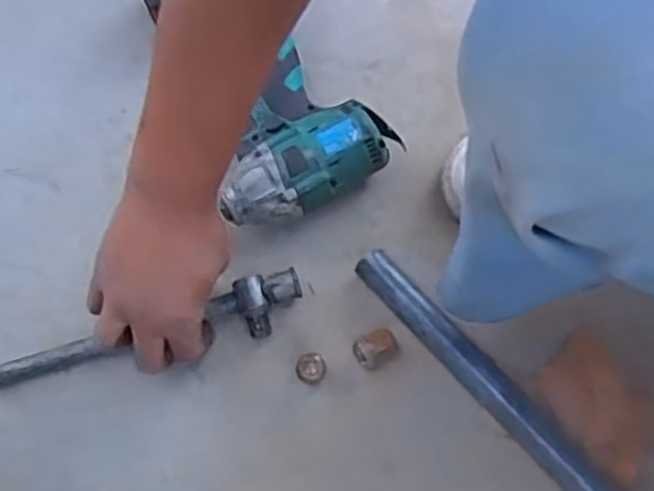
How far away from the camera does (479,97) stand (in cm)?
22.5

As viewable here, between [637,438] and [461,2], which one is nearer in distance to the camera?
[637,438]

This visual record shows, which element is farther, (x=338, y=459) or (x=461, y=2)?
(x=461, y=2)

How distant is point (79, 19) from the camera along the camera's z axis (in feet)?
2.048

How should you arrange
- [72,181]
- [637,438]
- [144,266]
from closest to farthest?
[144,266], [637,438], [72,181]

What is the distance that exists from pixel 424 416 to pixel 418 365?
0.035 m

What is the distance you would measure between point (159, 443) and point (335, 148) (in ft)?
0.809

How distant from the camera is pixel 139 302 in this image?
475mm

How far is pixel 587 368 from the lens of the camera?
0.552 m

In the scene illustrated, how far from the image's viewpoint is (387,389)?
1.818 feet

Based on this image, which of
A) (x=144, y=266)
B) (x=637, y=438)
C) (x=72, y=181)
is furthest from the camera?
(x=72, y=181)

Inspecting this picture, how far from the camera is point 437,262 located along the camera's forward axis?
0.562 m

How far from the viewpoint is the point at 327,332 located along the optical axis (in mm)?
562

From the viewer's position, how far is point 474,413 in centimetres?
55.1

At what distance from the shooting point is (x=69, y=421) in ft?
1.787

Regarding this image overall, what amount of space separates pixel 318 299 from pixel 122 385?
0.157 m

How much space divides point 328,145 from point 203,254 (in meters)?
0.130

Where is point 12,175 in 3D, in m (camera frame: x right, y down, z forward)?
(-0.253, -0.056, 0.589)

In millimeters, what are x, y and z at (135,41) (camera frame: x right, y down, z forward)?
(-161, -172, 613)

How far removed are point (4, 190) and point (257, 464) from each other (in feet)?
0.953

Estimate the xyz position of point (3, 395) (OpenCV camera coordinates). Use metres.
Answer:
(-0.234, 0.108, 0.539)

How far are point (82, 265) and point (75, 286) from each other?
1.8 centimetres

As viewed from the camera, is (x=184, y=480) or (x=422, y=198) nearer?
(x=184, y=480)
